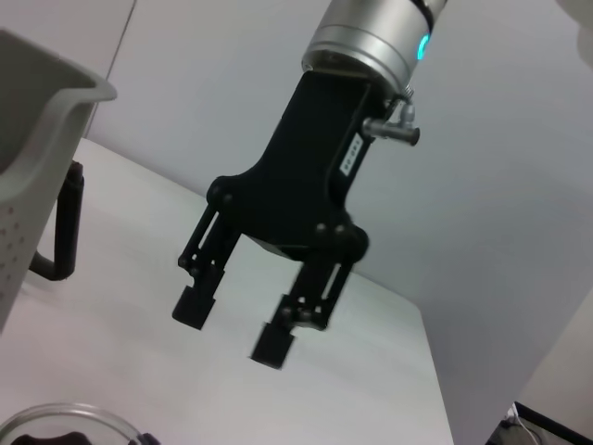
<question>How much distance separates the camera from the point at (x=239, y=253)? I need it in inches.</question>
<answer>Around 28.5 inches.</answer>
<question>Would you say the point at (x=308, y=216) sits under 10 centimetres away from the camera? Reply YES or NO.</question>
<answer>NO</answer>
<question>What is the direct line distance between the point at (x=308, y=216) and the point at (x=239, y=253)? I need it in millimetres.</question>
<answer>They're about 449 millimetres apart.</answer>
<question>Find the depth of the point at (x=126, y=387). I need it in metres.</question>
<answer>Maybe 0.388 metres.</answer>
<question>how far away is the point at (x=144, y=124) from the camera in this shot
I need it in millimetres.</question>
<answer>It's about 883 millimetres away.</answer>
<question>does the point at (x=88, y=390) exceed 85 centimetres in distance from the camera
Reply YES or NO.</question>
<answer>NO</answer>
